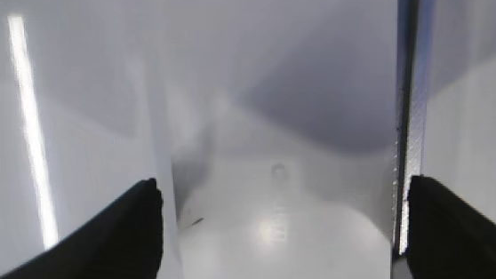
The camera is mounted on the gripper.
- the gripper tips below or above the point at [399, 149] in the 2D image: below
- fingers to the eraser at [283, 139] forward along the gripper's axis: 0.6 cm
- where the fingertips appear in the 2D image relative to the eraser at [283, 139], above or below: below
